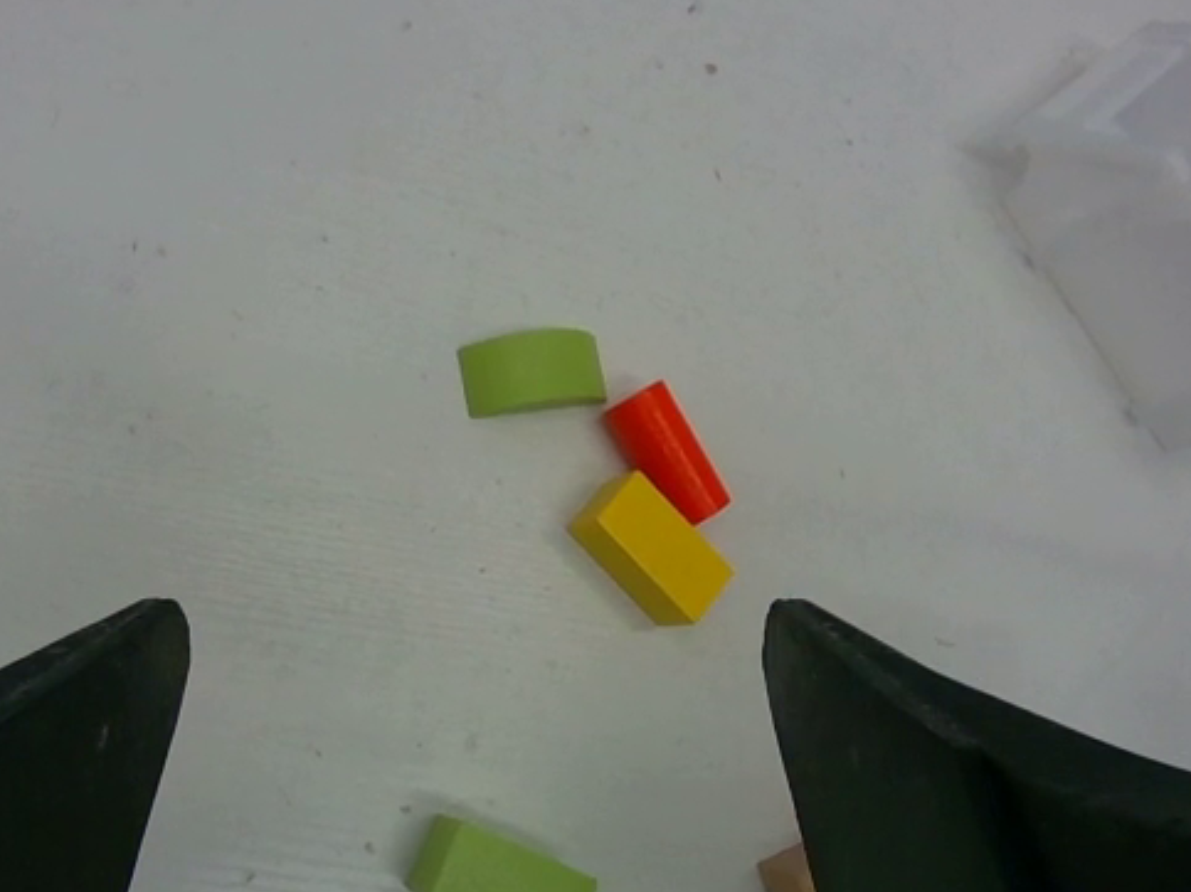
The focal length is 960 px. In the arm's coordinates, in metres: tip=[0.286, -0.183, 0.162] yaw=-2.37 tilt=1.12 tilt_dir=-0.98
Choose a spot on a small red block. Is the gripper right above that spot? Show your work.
Small red block: at (667, 452)
Where the gripper would land: (308, 710)
Error right in the picture ≈ 0.115 m
Error up in the picture ≈ 0.088 m
Picture right, in the arm's axes = (cos(yaw), sin(yaw)) = (cos(-2.37), sin(-2.37)) = (-0.717, -0.697)
Picture up, in the arm's axes = (-sin(yaw), cos(yaw)) = (0.697, -0.717)
Move = error right × picture right + error up × picture up = 0.115 × (-0.717, -0.697) + 0.088 × (0.697, -0.717) = (-0.021, -0.143) m
Goal = tip + move = (0.286, -0.183) + (-0.021, -0.143) = (0.265, -0.326) m
Distance to move = √((-0.021)² + (-0.143)²) = 0.145 m
Lined up (within 0.02 m)? 0.145 ≥ 0.02, so no
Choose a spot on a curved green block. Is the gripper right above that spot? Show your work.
Curved green block: at (531, 370)
Where the gripper would land: (308, 710)
Error right in the picture ≈ 0.066 m
Error up in the picture ≈ 0.113 m
Picture right, in the arm's axes = (cos(yaw), sin(yaw)) = (cos(-2.37), sin(-2.37)) = (-0.717, -0.697)
Picture up, in the arm's axes = (-sin(yaw), cos(yaw)) = (0.697, -0.717)
Move = error right × picture right + error up × picture up = 0.066 × (-0.717, -0.697) + 0.113 × (0.697, -0.717) = (0.031, -0.127) m
Goal = tip + move = (0.286, -0.183) + (0.031, -0.127) = (0.317, -0.310) m
Distance to move = √(0.031² + (-0.127)²) = 0.131 m
Lined up (within 0.02 m)? 0.131 ≥ 0.02, so no
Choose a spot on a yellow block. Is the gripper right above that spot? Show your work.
Yellow block: at (652, 545)
Where the gripper would land: (308, 710)
Error right in the picture ≈ 0.107 m
Error up in the picture ≈ 0.054 m
Picture right, in the arm's axes = (cos(yaw), sin(yaw)) = (cos(-2.37), sin(-2.37)) = (-0.717, -0.697)
Picture up, in the arm's axes = (-sin(yaw), cos(yaw)) = (0.697, -0.717)
Move = error right × picture right + error up × picture up = 0.107 × (-0.717, -0.697) + 0.054 × (0.697, -0.717) = (-0.039, -0.113) m
Goal = tip + move = (0.286, -0.183) + (-0.039, -0.113) = (0.247, -0.296) m
Distance to move = √((-0.039)² + (-0.113)²) = 0.120 m
Lined up (within 0.02 m)? 0.120 ≥ 0.02, so no
